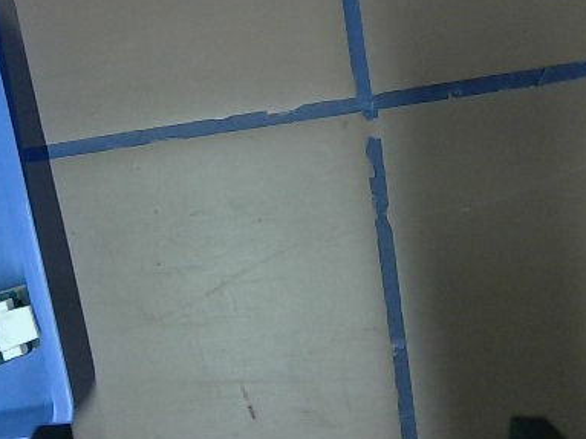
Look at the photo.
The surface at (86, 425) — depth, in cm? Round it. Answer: 49
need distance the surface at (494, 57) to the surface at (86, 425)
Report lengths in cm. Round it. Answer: 37
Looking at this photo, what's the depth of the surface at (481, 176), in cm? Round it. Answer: 46
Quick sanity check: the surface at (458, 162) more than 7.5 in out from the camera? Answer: Yes.
